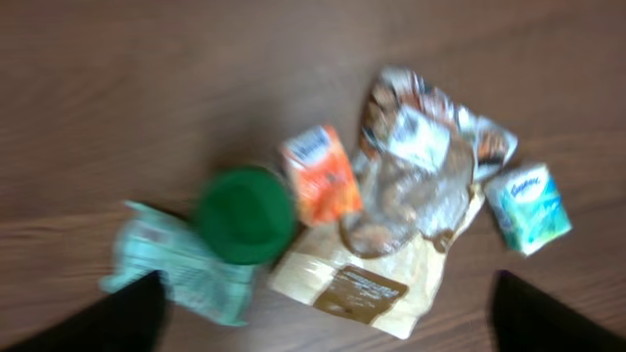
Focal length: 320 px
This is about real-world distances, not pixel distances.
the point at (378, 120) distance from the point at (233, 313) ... 20 centimetres
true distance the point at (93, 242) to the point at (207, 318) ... 12 centimetres
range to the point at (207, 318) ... 30 centimetres
